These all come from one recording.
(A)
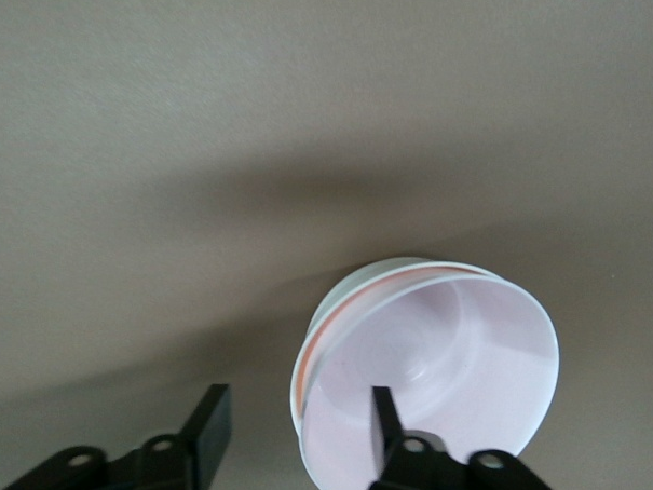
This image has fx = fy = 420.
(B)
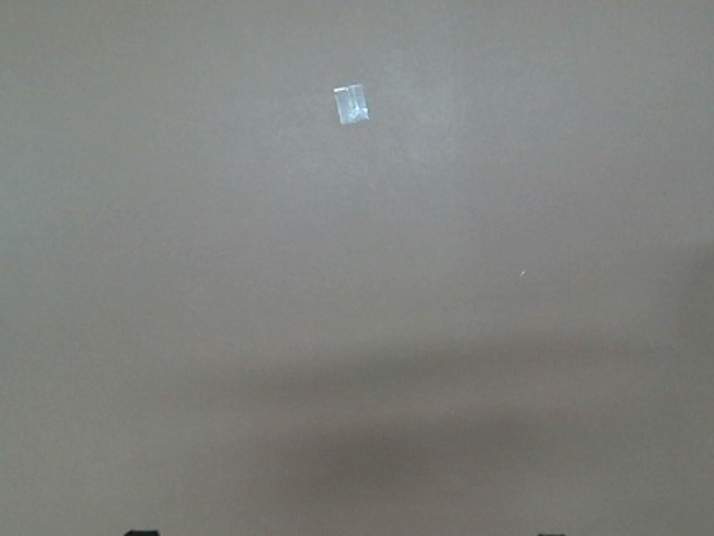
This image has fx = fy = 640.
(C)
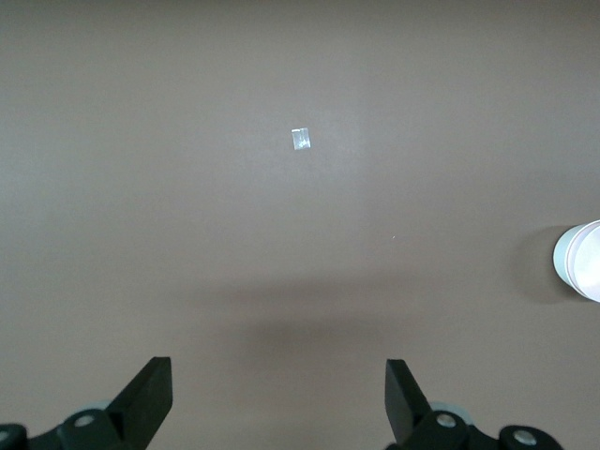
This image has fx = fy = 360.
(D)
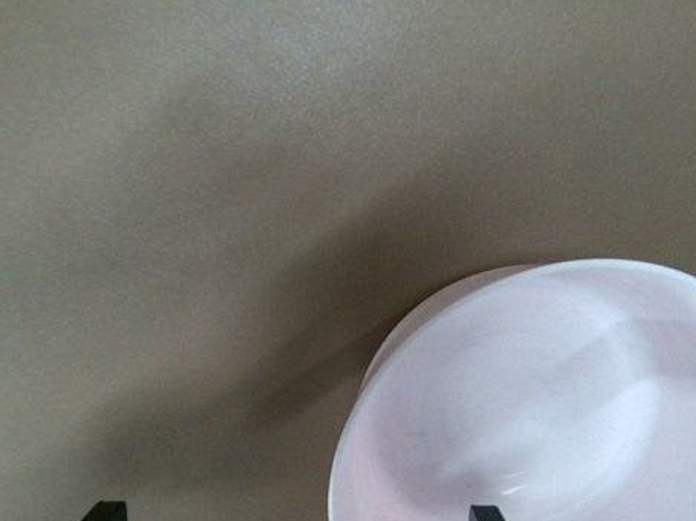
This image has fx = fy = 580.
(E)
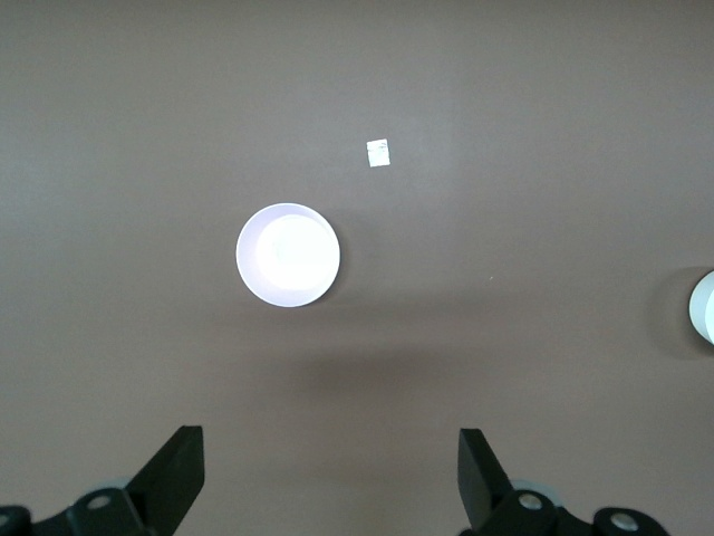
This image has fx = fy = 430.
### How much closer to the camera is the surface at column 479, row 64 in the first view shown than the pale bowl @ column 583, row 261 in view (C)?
306mm

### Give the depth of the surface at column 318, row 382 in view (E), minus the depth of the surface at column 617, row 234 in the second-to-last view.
389mm

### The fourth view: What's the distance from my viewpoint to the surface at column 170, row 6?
145mm

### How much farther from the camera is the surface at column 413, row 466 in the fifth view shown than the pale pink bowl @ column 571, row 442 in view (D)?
389mm

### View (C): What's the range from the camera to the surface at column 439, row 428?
100mm

